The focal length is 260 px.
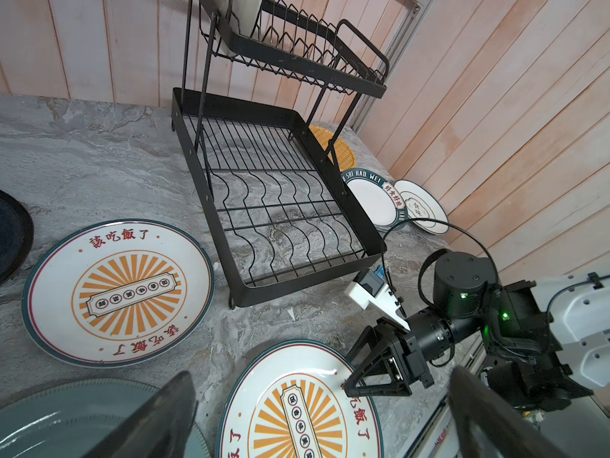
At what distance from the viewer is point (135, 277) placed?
0.336 m

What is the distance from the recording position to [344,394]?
1.125 ft

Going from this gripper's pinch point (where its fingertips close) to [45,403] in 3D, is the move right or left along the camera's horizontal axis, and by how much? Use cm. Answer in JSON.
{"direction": "left", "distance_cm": 22.8}

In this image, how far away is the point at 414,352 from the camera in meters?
0.303

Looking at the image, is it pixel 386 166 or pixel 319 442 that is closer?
pixel 319 442

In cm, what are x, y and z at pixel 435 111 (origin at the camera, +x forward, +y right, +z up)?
(75.3, 39.3, 32.8)

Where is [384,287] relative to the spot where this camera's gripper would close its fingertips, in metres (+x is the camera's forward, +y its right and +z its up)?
(0.240, 0.101, -0.019)

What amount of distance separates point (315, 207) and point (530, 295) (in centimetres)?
37.7

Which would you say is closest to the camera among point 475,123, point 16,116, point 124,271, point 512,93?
point 124,271

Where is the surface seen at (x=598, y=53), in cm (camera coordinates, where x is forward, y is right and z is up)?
(49.7, 60.3, 33.5)

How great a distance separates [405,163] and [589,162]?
0.437 meters

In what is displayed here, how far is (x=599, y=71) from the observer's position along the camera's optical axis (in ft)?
1.639

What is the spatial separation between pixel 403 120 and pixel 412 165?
14.1cm

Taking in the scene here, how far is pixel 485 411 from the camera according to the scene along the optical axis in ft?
0.224

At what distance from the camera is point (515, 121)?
61.4 centimetres

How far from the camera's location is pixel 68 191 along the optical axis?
0.376 metres

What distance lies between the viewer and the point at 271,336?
361 millimetres

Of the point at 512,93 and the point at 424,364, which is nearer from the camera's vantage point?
the point at 424,364

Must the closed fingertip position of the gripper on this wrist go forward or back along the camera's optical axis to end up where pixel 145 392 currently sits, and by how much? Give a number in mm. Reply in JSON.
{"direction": "forward", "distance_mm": 167}

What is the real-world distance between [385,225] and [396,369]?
0.379m

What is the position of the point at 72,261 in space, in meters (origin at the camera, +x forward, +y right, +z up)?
(0.315, -0.268, -0.036)

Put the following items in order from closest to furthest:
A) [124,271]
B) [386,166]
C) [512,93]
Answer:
[124,271], [512,93], [386,166]

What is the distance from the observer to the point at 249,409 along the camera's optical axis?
0.294 m

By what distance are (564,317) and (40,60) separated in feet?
2.675

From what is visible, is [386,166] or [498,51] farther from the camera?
[386,166]

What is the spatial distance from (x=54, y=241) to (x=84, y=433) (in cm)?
21.2

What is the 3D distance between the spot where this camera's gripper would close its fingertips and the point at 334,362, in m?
0.294
